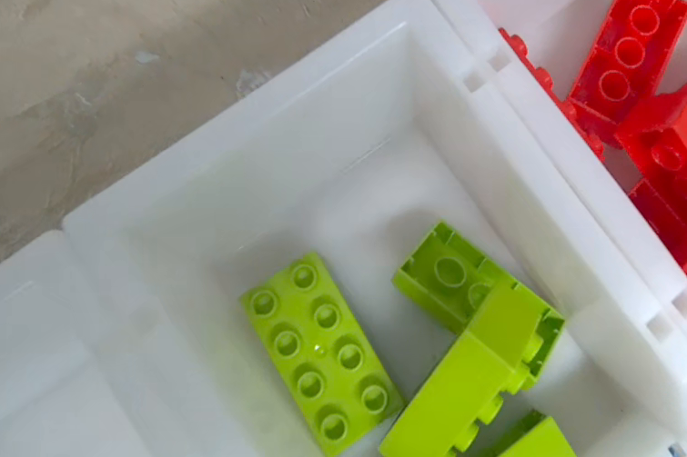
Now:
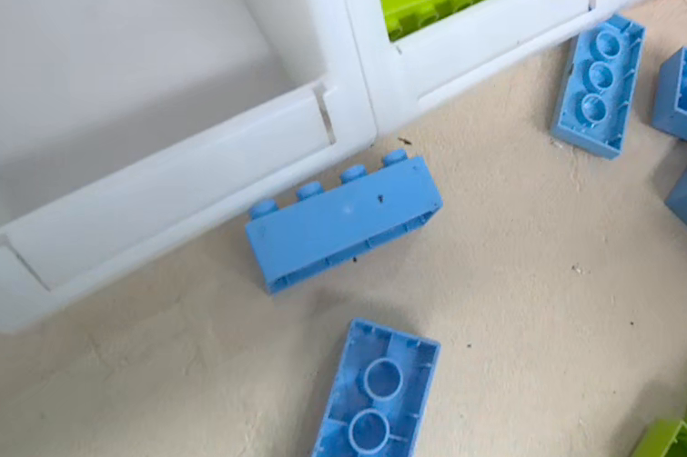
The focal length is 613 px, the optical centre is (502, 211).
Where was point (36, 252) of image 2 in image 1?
out of view
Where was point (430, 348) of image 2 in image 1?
out of view
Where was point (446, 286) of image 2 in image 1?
out of view
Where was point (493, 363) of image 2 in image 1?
out of view
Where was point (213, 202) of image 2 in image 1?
out of view
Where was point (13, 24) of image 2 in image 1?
out of view
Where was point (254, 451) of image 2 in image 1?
out of view
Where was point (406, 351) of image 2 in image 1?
out of view
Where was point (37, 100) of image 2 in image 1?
out of view
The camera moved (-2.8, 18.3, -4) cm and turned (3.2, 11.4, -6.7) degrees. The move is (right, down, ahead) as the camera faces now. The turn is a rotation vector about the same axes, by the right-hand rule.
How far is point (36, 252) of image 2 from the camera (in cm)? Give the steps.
Match in image 1: out of view, so can't triangulate
Depth by eye: about 16.4 cm
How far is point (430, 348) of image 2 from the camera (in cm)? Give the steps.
Match in image 1: out of view, so can't triangulate
Depth by eye: about 21.4 cm
